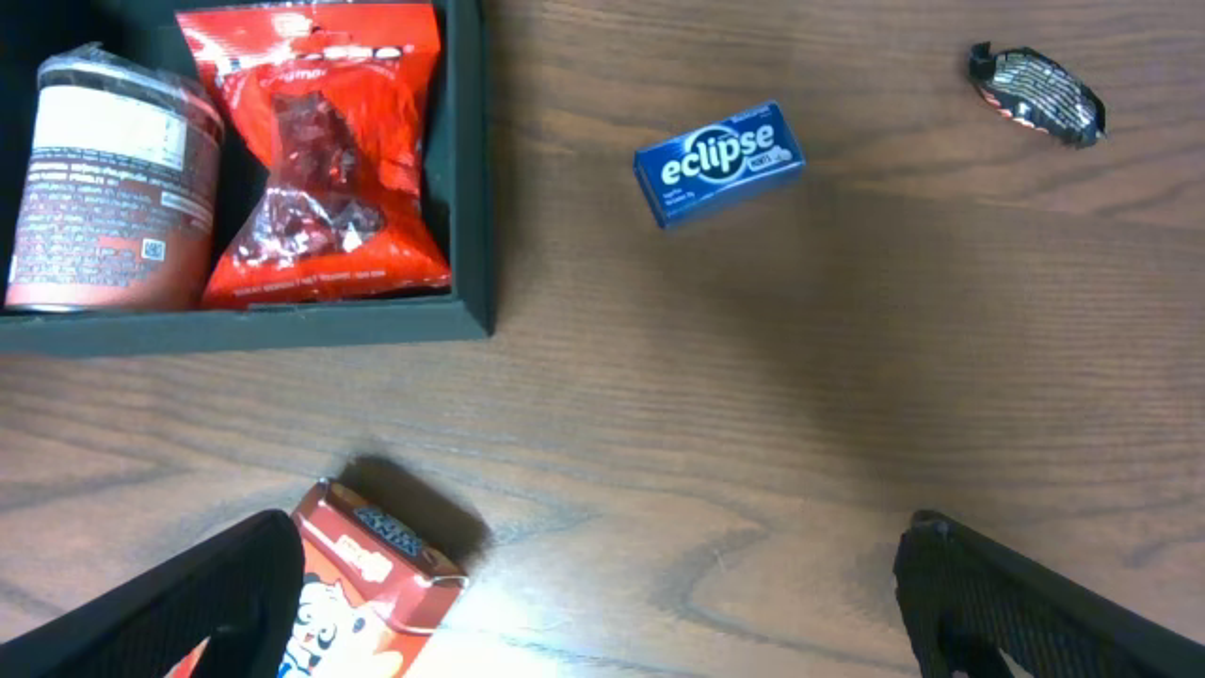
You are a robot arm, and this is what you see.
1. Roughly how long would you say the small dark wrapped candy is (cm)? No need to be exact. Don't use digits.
seven centimetres
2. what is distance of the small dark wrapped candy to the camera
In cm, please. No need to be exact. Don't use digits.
thirty-one centimetres
